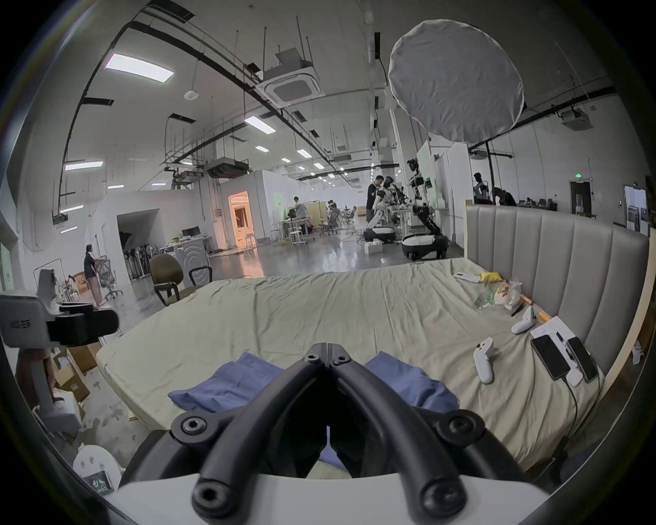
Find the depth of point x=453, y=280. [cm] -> 81.8 cm.
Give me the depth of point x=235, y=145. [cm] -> 652.9 cm.
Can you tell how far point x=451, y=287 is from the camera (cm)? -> 75.4 cm.
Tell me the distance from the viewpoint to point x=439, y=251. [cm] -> 257.2 cm.
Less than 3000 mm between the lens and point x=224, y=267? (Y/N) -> N.
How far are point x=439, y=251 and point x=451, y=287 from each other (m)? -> 2.141 m.
